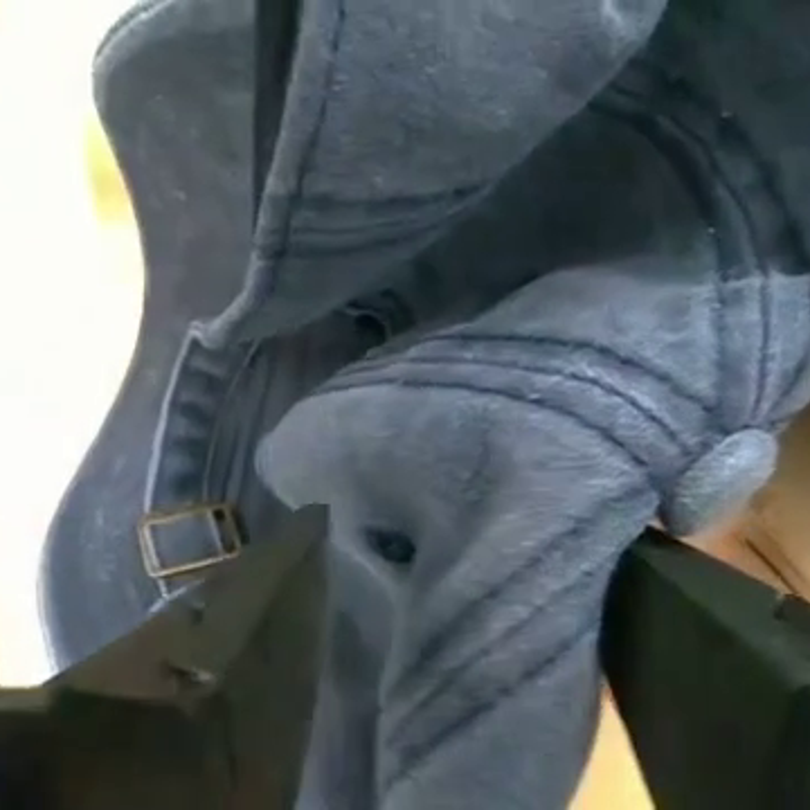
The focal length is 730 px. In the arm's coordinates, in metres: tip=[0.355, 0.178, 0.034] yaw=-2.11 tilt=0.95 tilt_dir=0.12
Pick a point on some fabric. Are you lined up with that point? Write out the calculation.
Fabric: pixel (606, 221)
Where the gripper would land if lowered straight down: (466, 528)
Offset right in the picture ≈ 0.028 m
Offset up in the picture ≈ 0.039 m
Picture right, in the arm's axes = (cos(yaw), sin(yaw)) = (cos(-2.11), sin(-2.11)) = (-0.513, -0.858)
Picture up, in the arm's axes = (-sin(yaw), cos(yaw)) = (0.858, -0.513)
Move = offset right * picture right + offset up * picture up = 0.028 * (-0.513, -0.858) + 0.039 * (0.858, -0.513) = (0.019, -0.044) m
New position = tip + move = (0.355, 0.178) + (0.019, -0.044) = (0.374, 0.134) m
Length of the move = sqrt(0.019^2 + (-0.044)^2) = 0.048 m
Lined up (within 0.02 m)? 0.048 >= 0.02, so no
